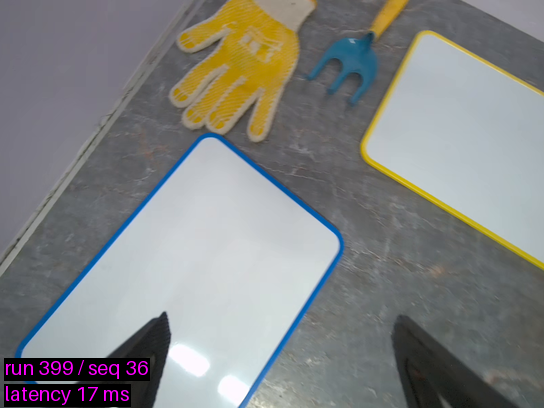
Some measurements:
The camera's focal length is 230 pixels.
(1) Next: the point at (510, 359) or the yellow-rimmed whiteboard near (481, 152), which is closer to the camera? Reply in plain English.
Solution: For the point at (510, 359) versus the yellow-rimmed whiteboard near (481, 152), closer to the camera is the point at (510, 359).
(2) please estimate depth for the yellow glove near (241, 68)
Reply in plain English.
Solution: The yellow glove near (241, 68) has a depth from the camera of 294 millimetres.
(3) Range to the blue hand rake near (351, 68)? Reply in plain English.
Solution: Measured from the camera, the blue hand rake near (351, 68) is 297 millimetres away.
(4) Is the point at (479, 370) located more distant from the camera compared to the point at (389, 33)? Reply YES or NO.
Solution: NO
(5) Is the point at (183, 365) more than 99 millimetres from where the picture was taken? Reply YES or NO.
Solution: YES
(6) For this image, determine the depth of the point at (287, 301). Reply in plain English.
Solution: The distance from the camera to the point at (287, 301) is 250 millimetres.
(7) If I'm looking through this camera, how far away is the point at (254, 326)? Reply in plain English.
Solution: Seen from the camera, the point at (254, 326) lies at a depth of 245 millimetres.
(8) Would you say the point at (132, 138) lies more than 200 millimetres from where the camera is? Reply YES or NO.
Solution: YES
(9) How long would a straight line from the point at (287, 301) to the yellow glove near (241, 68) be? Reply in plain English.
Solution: The actual distance between the point at (287, 301) and the yellow glove near (241, 68) is close to 272 millimetres.
